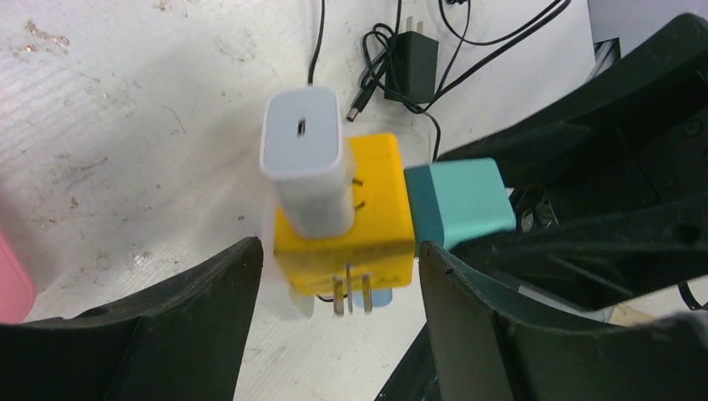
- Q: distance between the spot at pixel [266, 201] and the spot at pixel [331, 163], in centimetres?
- I get 13.7 cm.
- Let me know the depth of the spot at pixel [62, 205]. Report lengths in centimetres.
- Estimated at 17.2 cm.
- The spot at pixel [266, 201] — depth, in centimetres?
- 23.9 cm.
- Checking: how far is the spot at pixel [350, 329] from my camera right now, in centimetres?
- 30.4 cm or so.
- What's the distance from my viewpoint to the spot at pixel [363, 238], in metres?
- Estimated at 0.147 m.
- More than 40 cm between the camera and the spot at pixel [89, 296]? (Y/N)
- N
